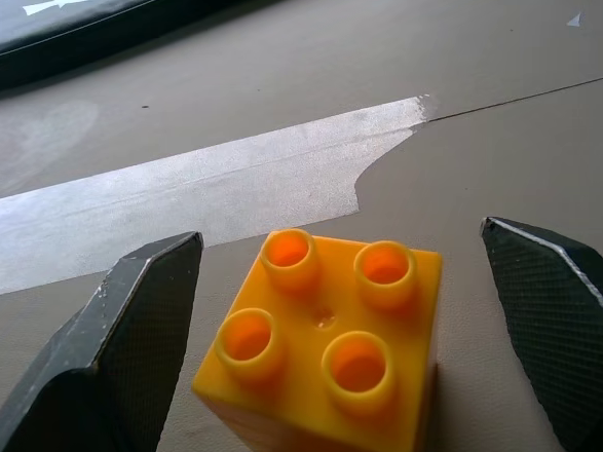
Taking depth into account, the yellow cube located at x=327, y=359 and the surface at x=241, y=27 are 0.29 m apart.
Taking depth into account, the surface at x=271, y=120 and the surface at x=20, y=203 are 0.13 m apart.
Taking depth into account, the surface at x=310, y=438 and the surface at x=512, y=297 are 0.05 m apart.
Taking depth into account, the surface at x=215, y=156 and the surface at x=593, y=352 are 0.16 m apart.
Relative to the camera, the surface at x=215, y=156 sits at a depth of 0.19 m.
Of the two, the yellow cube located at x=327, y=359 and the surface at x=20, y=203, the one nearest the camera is the yellow cube located at x=327, y=359.
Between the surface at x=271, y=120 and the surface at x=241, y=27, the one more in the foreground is the surface at x=271, y=120.
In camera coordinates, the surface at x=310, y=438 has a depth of 0.07 m.
